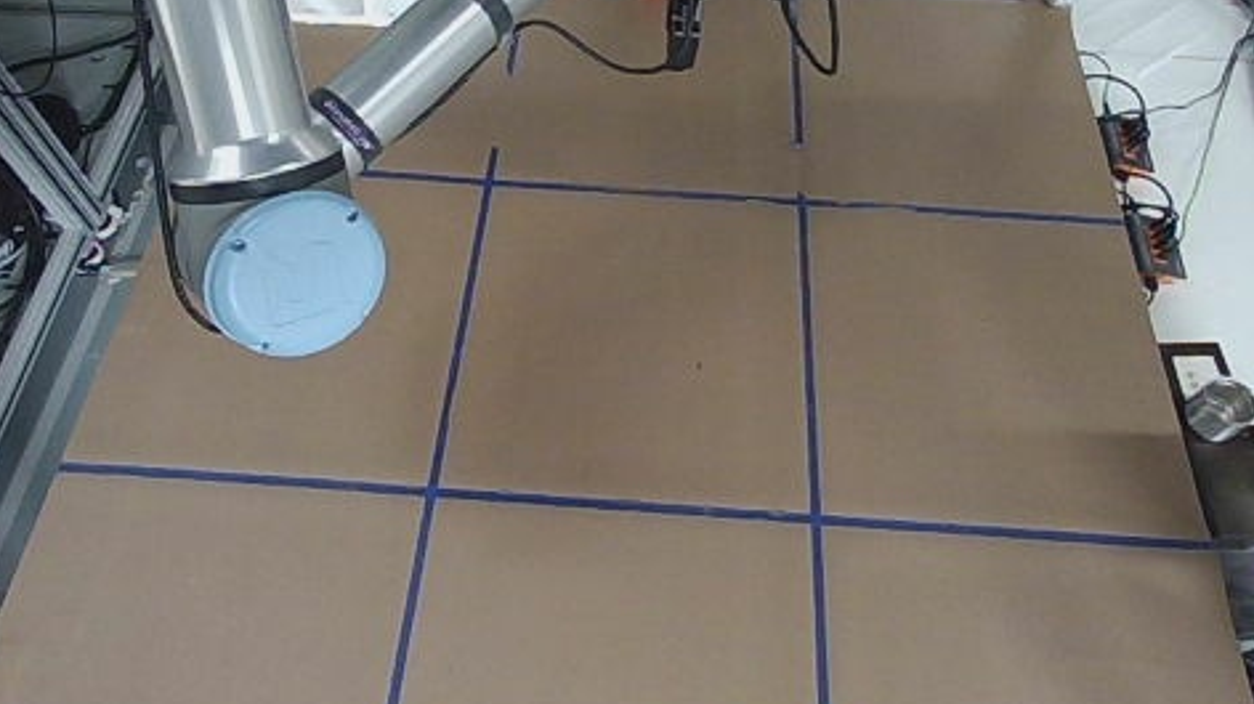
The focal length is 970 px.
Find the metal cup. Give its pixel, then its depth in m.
(1218, 413), 1.086 m
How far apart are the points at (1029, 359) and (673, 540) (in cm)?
46.2
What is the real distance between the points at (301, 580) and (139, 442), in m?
0.249
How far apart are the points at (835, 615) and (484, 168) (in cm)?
67.3
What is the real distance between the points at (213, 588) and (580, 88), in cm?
75.3
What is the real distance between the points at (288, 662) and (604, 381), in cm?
41.8
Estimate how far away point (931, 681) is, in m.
0.923
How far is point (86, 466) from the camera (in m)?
1.039
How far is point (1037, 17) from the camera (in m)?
1.432
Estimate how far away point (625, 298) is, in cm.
115.7
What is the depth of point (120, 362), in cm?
110.9
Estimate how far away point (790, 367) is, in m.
1.106
